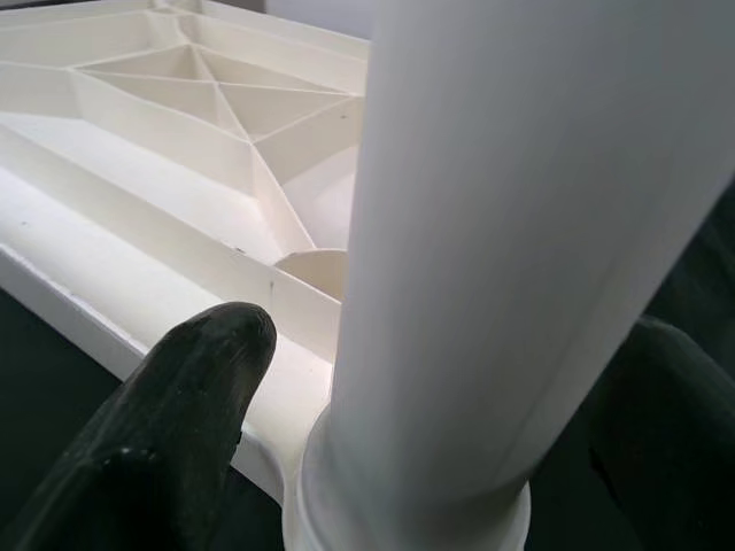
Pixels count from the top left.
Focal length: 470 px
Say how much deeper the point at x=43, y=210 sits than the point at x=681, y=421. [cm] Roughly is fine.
From the camera, the point at x=43, y=210 is more distant than the point at x=681, y=421 by 12cm.
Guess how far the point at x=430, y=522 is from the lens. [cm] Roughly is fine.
The point at x=430, y=522 has a depth from the camera of 7cm.
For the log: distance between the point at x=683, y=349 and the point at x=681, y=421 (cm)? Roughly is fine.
The 3D distance between the point at x=683, y=349 and the point at x=681, y=421 comes to 1cm.
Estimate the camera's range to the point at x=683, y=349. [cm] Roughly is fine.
The camera depth at the point at x=683, y=349 is 7cm.
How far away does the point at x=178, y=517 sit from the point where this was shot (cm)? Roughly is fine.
The depth of the point at x=178, y=517 is 6cm.
